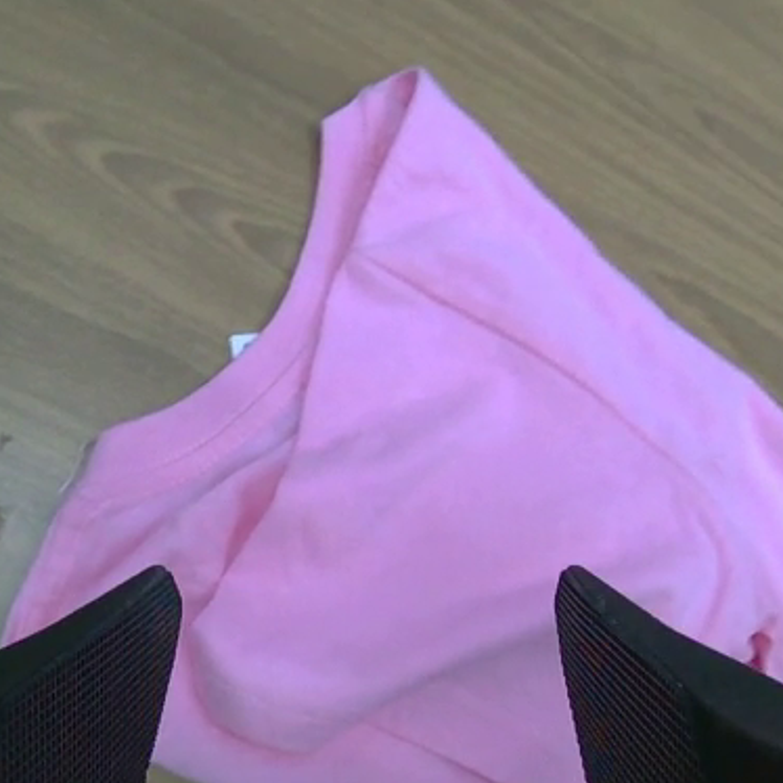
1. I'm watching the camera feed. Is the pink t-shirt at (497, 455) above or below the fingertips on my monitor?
Above.
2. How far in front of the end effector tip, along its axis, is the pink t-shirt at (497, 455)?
Roughly 118 millimeters.
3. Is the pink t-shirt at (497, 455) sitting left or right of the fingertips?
Right.
